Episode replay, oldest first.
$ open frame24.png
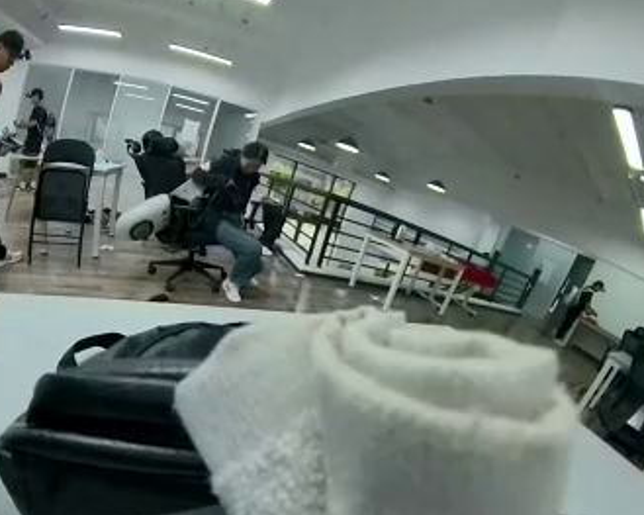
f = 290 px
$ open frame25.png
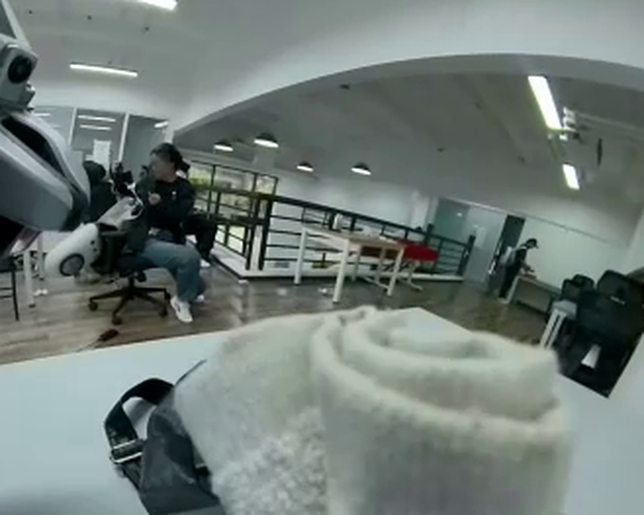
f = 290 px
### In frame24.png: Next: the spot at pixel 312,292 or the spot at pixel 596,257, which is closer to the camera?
the spot at pixel 312,292

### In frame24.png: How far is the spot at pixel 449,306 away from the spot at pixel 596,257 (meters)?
3.23 meters

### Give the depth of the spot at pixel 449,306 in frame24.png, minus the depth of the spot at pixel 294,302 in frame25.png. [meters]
1.07 meters

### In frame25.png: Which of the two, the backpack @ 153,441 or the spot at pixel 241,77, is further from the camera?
the spot at pixel 241,77

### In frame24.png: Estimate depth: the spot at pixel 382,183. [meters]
5.88 meters

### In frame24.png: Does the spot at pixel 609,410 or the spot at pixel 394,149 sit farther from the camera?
the spot at pixel 394,149

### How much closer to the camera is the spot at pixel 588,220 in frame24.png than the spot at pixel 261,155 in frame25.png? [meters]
2.14 meters

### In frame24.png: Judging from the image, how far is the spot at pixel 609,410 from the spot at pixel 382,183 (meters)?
5.35 meters

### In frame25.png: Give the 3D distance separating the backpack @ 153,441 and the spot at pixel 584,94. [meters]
4.40 meters

